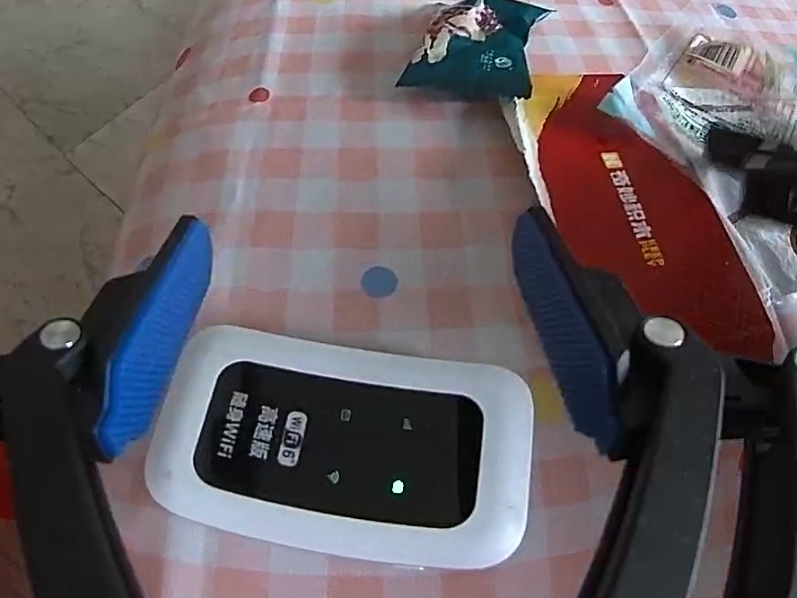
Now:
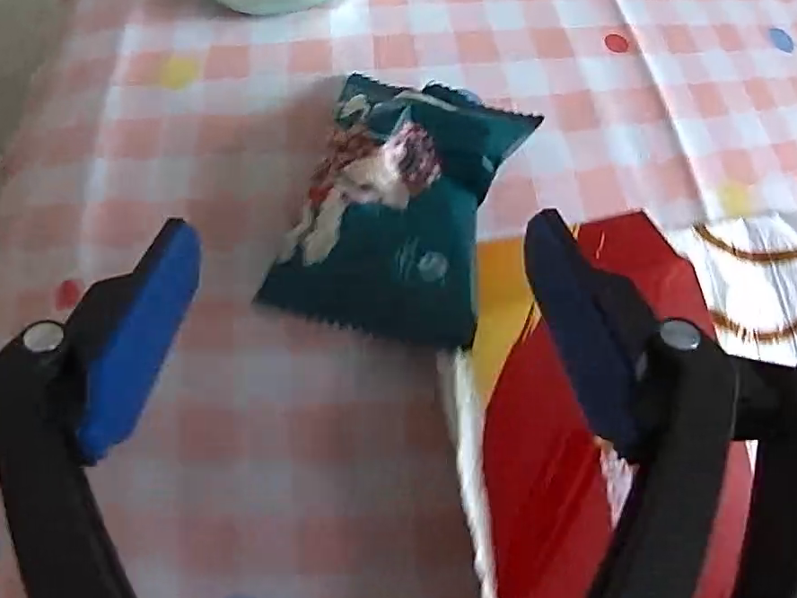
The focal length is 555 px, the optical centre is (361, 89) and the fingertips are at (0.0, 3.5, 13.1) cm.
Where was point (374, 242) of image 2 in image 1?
[467, 54]
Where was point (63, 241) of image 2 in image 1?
[251, 71]
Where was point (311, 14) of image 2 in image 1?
out of view
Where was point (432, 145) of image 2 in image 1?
[495, 17]
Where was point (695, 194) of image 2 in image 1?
[658, 73]
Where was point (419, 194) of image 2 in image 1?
[491, 35]
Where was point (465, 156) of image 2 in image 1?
[514, 21]
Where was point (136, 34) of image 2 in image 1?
out of view
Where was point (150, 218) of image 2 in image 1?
[315, 60]
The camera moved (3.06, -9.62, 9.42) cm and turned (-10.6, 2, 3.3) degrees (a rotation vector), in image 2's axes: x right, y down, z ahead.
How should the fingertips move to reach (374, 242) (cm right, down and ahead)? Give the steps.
In image 1: (467, 54)
Lens distortion: small
Without the rotation = (467, 54) rotated by (10.6, -2, -3.3) degrees = (445, -57)
Parallax in y = -57 - 242 = -299 px
Pixels from centre = -57 - 89 = -146 px
Depth = (focal length * move down - pixels from centre * move ahead) / parallax = (555 * (-9.62) - (-146) * 9.42) / (-299) = (-5339.1 - (-1375.32)) / (-299) = -3963.78 / (-299) = 13.3 cm
Right of the camera: about 0.3 cm
Down from the camera: about 3.8 cm
Offset = (right, down, depth) - fingertips = (0.3, 3.8, 13.3) - (0.0, 3.5, 13.1) = (0.3, 0.3, 0.2) cm
If I closed now, would that point be between the fingertips? yes
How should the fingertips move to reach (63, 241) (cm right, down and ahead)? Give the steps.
In image 1: (251, 71)
Lens distortion: too large to triangulate
Estimated depth: about 14.7 cm
Right of the camera: about -9.1 cm
Down from the camera: about 4.6 cm
Offset = (right, down, depth) - fingertips = (-9.1, 4.6, 14.7) - (0.0, 3.5, 13.1) = (-9.1, 1.1, 1.6) cm
If I closed now, would that point be between the fingertips? no
